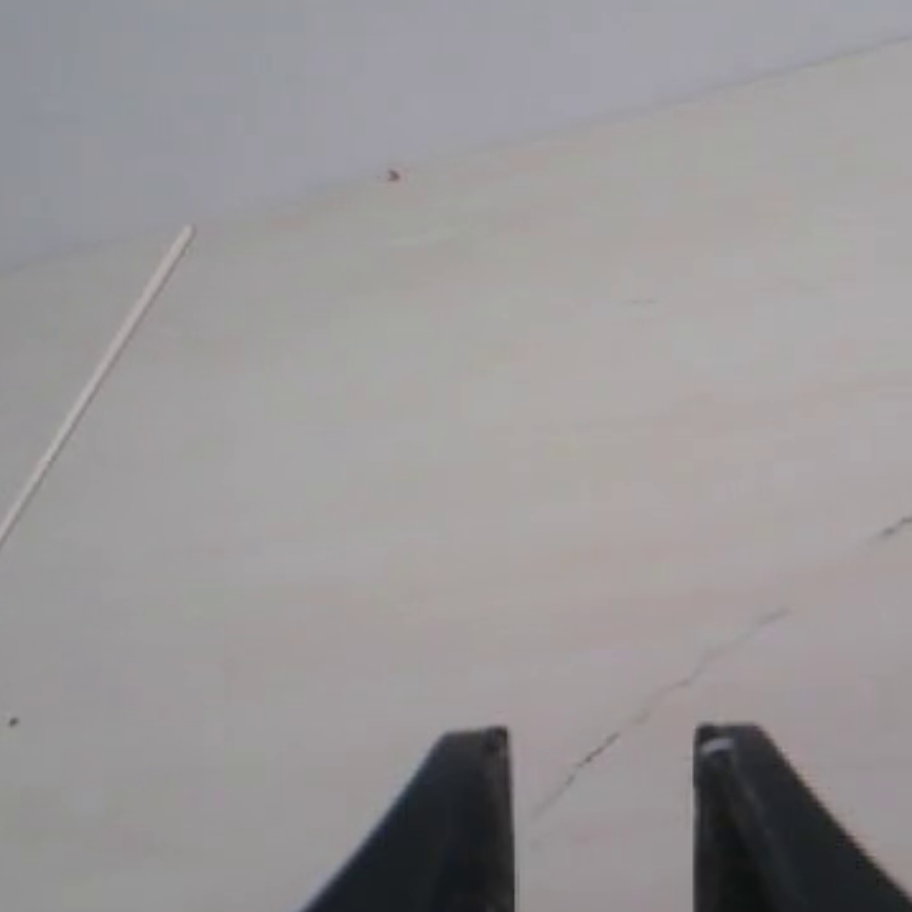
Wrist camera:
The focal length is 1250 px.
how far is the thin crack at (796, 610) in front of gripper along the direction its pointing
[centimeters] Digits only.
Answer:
21.7
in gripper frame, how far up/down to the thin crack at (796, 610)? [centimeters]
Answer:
down: 8.5
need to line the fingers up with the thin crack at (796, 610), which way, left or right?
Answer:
right
